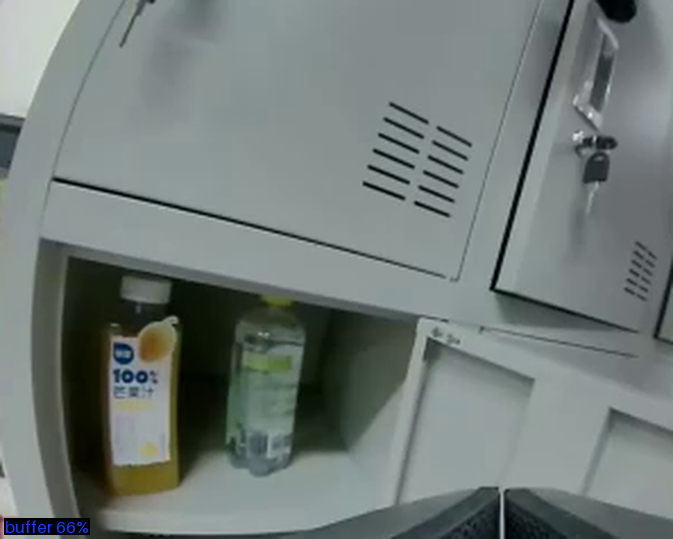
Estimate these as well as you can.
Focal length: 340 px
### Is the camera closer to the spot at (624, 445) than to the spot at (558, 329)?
Yes

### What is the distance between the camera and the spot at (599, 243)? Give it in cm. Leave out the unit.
25.3

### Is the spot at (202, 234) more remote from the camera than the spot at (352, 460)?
No

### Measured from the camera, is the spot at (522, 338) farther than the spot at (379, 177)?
Yes

